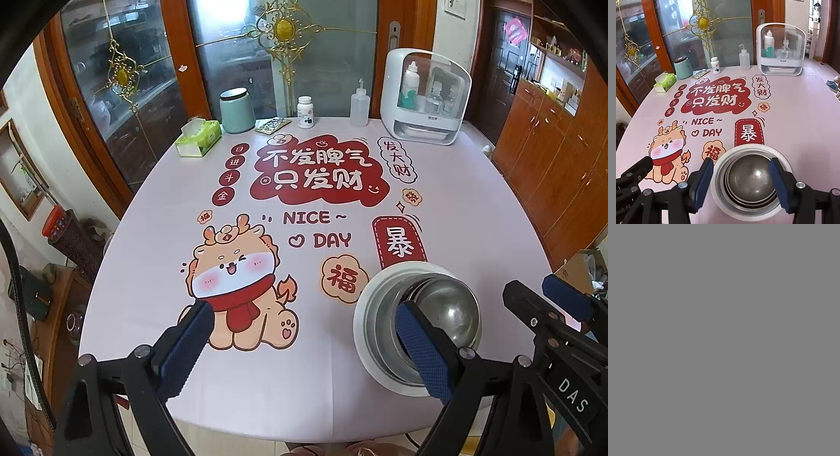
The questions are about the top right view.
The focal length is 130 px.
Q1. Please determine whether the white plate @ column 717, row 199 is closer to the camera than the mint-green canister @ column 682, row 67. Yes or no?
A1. Yes.

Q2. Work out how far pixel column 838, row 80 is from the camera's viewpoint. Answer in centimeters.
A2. 171 cm.

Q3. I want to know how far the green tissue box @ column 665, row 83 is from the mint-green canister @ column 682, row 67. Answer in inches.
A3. 6 in.

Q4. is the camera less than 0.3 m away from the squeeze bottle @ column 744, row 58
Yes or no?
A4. No.

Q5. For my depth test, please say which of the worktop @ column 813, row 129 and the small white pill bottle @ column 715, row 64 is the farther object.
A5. The small white pill bottle.

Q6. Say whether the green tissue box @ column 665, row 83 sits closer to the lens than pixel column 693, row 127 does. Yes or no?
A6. No.

